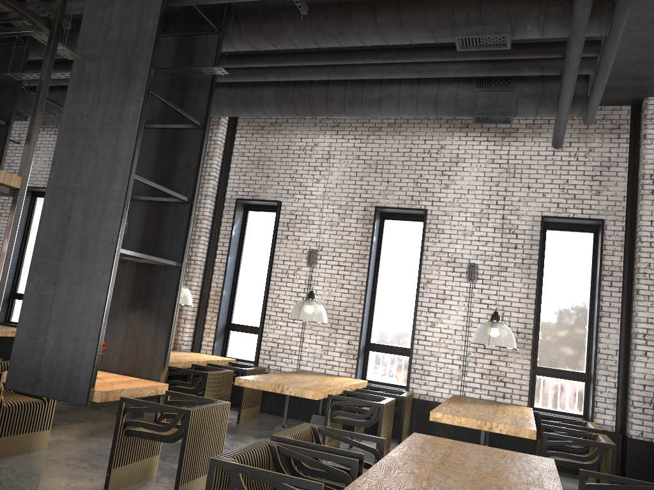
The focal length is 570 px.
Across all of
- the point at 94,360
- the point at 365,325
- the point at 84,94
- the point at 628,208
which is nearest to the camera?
the point at 94,360

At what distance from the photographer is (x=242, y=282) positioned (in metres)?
9.61

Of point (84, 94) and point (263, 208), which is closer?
point (84, 94)

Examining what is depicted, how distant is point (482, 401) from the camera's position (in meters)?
7.27

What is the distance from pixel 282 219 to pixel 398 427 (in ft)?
12.0

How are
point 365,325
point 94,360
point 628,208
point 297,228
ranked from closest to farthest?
point 94,360
point 628,208
point 365,325
point 297,228

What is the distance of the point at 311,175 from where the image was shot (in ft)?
30.3

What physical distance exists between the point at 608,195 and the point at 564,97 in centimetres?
219

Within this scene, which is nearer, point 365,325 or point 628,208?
point 628,208

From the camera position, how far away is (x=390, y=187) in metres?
8.77

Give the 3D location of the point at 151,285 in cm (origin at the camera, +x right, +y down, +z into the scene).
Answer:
(-171, 51, 550)

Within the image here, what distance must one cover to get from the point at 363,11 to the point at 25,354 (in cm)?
426

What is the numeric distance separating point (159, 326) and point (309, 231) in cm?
400

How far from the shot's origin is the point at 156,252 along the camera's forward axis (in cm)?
555

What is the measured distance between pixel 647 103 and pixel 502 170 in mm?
2024

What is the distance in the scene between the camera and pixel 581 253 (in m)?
8.00

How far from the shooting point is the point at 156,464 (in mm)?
4912

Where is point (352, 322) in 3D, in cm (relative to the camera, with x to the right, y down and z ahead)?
(38, 135, 855)

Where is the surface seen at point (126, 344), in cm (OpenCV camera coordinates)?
(-193, 107, 547)

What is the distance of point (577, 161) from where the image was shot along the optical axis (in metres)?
7.96

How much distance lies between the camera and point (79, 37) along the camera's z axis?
5.06 meters

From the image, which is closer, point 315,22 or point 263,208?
point 315,22

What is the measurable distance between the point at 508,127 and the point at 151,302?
5710 mm
